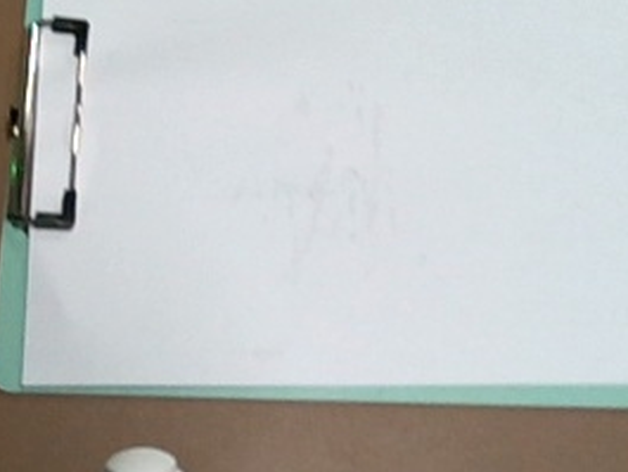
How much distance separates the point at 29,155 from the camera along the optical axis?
35.3cm

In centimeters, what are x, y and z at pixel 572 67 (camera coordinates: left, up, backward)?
(-11.3, 7.4, -42.1)

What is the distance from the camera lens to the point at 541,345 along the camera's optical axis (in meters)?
0.368

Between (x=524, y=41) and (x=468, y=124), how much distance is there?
0.173ft

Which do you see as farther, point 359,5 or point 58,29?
point 359,5

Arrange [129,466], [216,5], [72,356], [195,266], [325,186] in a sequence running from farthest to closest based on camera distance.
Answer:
1. [216,5]
2. [325,186]
3. [195,266]
4. [72,356]
5. [129,466]

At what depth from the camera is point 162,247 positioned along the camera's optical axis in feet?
1.161

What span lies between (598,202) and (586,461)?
0.108 meters

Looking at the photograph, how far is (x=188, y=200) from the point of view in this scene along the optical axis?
1.192 ft

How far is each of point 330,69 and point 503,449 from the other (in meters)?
0.170

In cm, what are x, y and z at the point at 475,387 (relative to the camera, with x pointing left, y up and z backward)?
(-6.0, -5.8, -35.6)

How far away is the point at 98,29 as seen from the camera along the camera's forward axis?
0.386 m

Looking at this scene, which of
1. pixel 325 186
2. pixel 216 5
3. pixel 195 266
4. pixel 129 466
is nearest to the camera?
pixel 129 466

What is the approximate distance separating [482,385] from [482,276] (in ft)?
0.145

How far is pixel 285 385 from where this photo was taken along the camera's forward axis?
1.126 feet

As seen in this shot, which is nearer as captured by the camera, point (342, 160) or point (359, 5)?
point (342, 160)

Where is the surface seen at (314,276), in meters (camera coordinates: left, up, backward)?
(0.001, -0.016, -0.361)

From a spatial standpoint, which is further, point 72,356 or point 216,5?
point 216,5

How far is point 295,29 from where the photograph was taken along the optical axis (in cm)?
40.3

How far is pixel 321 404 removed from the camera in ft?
1.131

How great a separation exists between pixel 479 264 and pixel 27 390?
183 millimetres

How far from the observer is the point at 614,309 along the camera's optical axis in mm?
379

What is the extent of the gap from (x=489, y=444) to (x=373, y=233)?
3.62 inches
